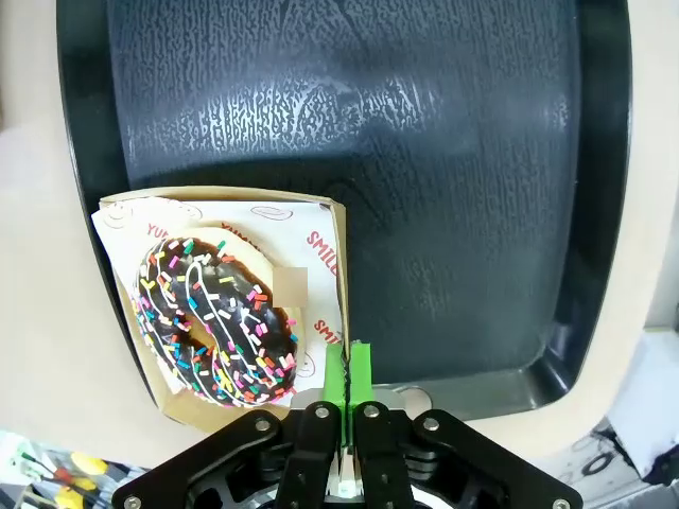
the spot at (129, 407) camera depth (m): 0.276
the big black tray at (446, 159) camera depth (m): 0.184
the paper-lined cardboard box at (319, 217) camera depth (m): 0.143
